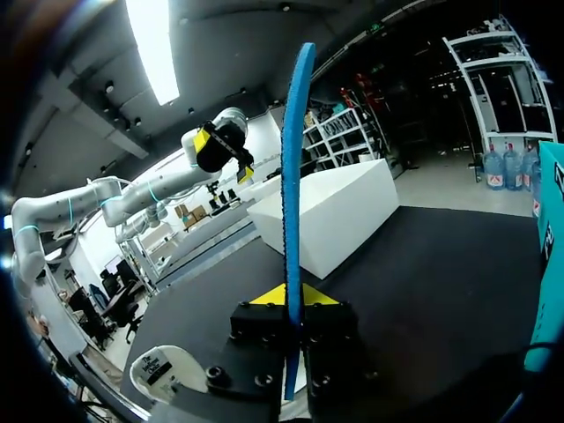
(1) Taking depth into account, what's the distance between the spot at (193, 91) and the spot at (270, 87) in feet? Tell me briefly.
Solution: It's about 7.1 feet.
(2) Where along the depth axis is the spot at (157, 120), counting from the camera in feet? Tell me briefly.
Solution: Close to 9.6 feet.
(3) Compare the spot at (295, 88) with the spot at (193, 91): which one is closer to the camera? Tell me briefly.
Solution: It's the spot at (295, 88).
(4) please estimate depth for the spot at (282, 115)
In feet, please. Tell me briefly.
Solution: It's about 15.5 feet away.
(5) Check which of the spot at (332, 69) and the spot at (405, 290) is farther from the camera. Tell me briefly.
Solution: The spot at (332, 69), I'd say.
